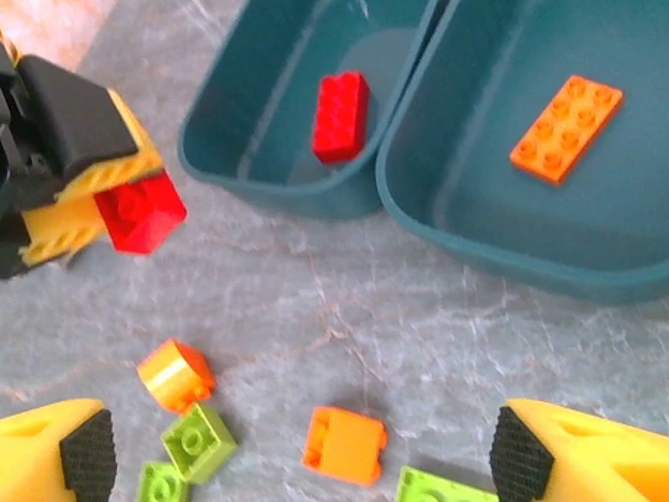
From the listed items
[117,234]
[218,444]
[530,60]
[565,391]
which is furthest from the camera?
[530,60]

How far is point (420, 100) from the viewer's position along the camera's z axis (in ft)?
1.06

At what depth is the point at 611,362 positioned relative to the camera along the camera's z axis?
0.939 ft

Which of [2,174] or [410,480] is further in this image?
[410,480]

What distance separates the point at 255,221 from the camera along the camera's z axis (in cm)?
42.3

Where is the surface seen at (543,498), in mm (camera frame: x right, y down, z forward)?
(28, 33, 81)

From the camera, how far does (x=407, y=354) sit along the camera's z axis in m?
0.33

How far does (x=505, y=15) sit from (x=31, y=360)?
0.45m

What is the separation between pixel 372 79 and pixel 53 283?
0.33 metres

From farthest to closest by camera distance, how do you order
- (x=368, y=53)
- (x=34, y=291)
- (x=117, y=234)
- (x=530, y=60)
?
1. (x=34, y=291)
2. (x=368, y=53)
3. (x=530, y=60)
4. (x=117, y=234)

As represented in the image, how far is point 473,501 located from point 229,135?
0.29m

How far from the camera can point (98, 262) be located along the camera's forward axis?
0.48 metres

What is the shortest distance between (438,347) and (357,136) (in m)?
0.15

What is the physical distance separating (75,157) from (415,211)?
0.635ft

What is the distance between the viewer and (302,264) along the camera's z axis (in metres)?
0.39

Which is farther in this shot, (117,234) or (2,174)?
(117,234)

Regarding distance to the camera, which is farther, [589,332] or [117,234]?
[589,332]

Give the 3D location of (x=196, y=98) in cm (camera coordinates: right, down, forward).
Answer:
(-10.0, -11.1, 40.4)

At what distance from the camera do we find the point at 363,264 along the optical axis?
1.206ft

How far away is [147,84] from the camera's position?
1.850ft

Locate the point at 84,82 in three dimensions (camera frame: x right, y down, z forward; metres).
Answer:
(-0.105, -0.070, 0.228)

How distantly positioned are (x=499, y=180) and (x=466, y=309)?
3.19 inches

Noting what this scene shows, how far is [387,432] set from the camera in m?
0.32
